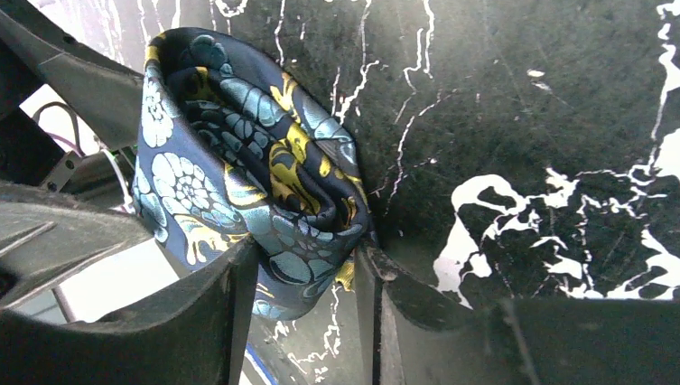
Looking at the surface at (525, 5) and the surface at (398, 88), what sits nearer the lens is the surface at (525, 5).
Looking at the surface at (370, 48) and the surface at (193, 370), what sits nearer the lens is the surface at (193, 370).
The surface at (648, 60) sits 7.7 cm from the camera.
